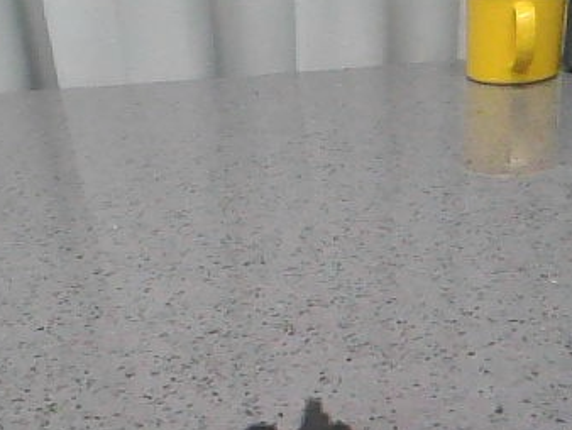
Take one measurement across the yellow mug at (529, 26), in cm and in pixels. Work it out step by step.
True span: about 6.6 cm
Edges: (467, 29), (564, 25)
Span in pixels = sqrt((564 - 467)^2 + (29 - 25)^2) = 97 px
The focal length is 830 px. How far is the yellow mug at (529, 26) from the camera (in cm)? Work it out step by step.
Depth = focal length * true span / span in pixels = 830 * 6.6 / 97 = 56.5 cm
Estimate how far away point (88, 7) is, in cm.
66.4
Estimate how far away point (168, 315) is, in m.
0.316
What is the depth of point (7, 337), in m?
0.311
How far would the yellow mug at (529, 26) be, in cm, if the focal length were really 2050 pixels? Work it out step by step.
Depth = focal length * true span / span in pixels = 2050 * 6.6 / 97 = 139.5 cm
